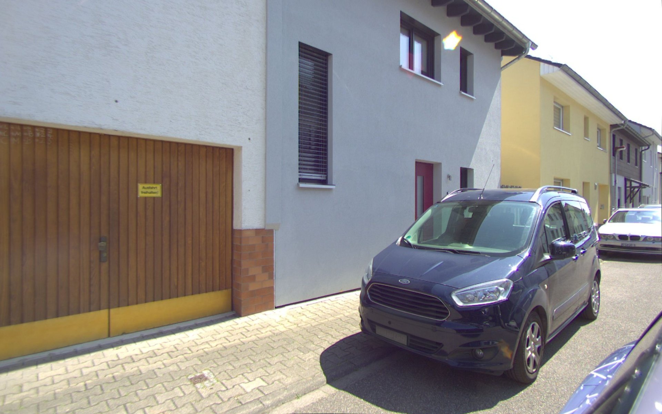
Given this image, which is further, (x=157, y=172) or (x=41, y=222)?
(x=157, y=172)

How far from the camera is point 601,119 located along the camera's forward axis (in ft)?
54.2

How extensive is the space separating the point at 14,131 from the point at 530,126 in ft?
42.8

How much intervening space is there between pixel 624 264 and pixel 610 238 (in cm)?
165

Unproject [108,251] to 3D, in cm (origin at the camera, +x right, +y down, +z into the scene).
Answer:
(-239, 51, 375)

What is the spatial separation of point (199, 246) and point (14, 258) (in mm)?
1773

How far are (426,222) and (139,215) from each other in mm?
3481

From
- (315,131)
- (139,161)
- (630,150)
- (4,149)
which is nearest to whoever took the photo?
(4,149)

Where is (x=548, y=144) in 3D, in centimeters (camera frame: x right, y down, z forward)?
(758, -192, 1169)

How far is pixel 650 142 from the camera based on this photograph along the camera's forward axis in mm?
24273

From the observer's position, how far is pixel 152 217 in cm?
407

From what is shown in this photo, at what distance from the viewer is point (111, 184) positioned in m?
3.81

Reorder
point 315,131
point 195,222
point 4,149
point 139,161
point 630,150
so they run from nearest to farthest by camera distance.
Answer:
point 4,149
point 139,161
point 195,222
point 315,131
point 630,150

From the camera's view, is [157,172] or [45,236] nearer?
[45,236]

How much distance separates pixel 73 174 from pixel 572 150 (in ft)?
52.1

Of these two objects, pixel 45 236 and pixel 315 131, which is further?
pixel 315 131

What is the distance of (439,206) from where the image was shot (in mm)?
4578

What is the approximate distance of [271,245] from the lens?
15.8ft

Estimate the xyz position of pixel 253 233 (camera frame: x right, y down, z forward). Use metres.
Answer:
(-0.99, 0.39, 4.61)

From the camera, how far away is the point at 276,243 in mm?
4892

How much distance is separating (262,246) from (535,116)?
35.7 feet

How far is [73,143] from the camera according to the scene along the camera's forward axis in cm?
360

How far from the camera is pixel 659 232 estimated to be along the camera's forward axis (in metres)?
9.35
